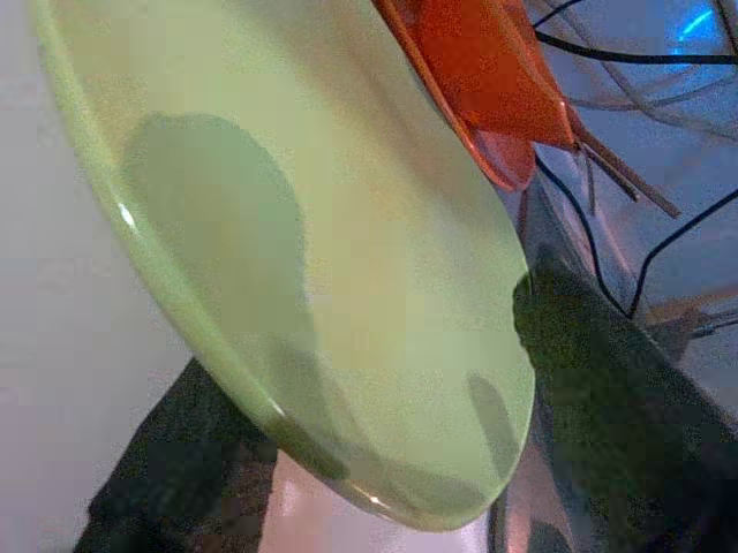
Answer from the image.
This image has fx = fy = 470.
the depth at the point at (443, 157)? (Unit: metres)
0.22
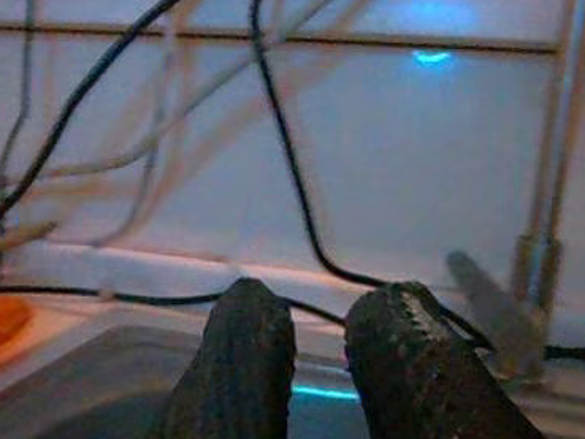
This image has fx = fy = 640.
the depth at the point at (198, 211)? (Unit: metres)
0.47
